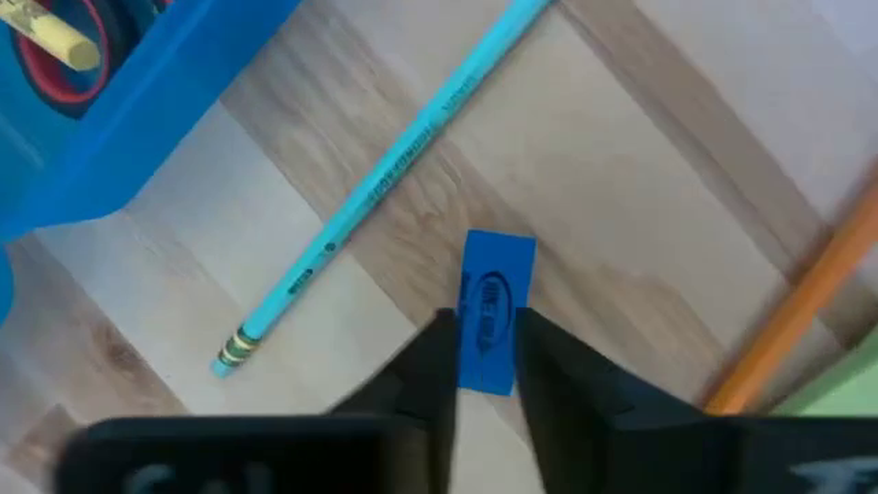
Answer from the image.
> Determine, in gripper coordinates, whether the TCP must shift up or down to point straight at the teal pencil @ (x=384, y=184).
Up.
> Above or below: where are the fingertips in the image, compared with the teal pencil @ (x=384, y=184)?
Below.
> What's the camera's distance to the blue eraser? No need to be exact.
About 13 centimetres.
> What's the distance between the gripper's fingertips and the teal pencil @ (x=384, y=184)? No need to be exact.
About 5 centimetres.
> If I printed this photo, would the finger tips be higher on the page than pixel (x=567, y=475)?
Yes.
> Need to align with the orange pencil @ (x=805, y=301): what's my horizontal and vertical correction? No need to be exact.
9 centimetres right, 0 centimetres up.
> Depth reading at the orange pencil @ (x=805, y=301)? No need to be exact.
About 12 centimetres.
